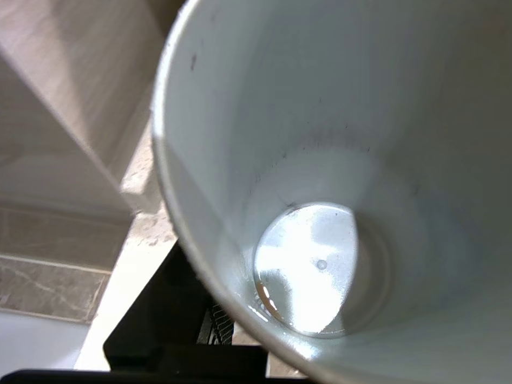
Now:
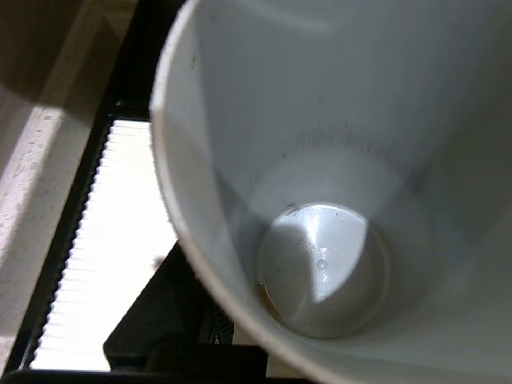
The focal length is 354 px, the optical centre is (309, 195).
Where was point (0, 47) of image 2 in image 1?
[160, 17]
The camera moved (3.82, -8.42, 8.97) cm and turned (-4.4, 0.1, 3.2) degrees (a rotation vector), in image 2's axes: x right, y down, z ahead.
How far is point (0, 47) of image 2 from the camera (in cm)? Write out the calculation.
In image 1: (160, 17)
Lens distortion: small
Without the rotation = (160, 17) rotated by (4.4, -0.1, -3.2) degrees = (142, -9)
Parallax in x = 142 - 0 = 142 px
Pixels from centre = 142 - 309 = -167 px
Depth = (focal length * move right - pixels from centre * move ahead) / parallax = (354 * 3.82 - (-167) * 8.97) / 142 = (1352.28 - (-1497.99)) / 142 = 2850.27 / 142 = 20.1 cm
